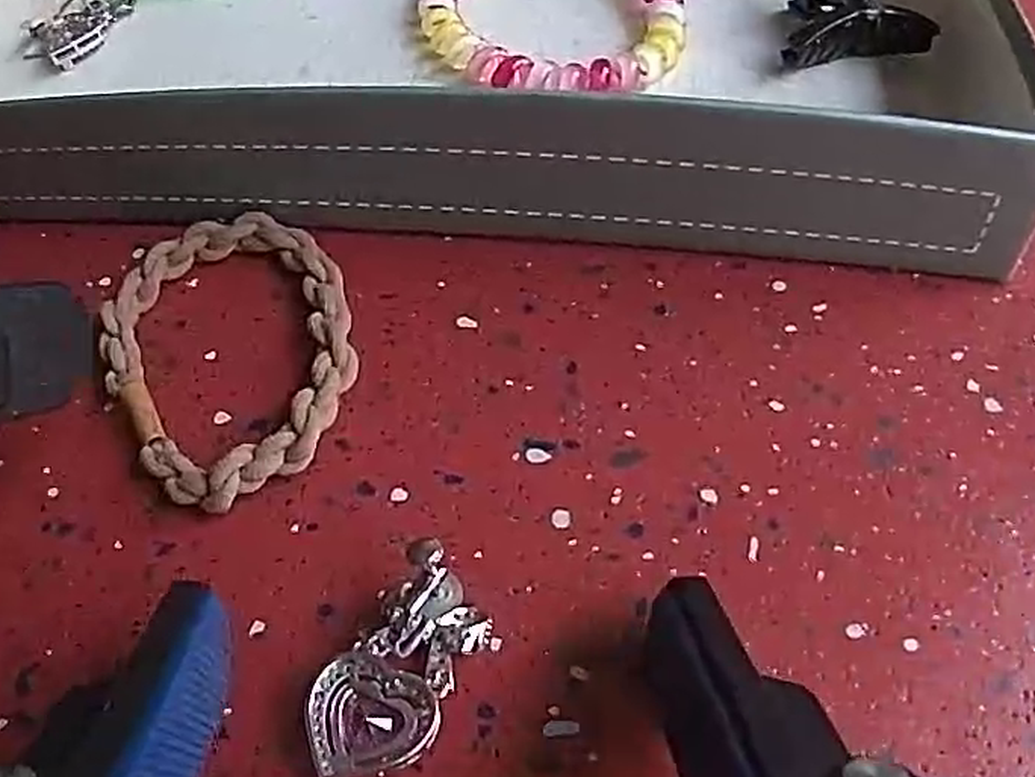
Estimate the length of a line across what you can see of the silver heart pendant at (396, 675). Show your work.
True size ~ 1.5 cm
Opposite edges: (353, 643), (441, 709)
Size in pixels = sqrt((441 - 353)**2 + (709 - 643)**2) = 110 px
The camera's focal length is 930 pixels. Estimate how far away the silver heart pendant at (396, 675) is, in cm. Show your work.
Depth = focal length * true size / size in pixels = 930 * 1.5 / 110 = 12.7 cm
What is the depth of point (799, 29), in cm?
20.4
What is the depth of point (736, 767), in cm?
7.9
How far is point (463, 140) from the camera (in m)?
0.153
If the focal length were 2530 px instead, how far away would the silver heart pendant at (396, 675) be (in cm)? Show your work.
Depth = focal length * true size / size in pixels = 2530 * 1.5 / 110 = 34.5 cm
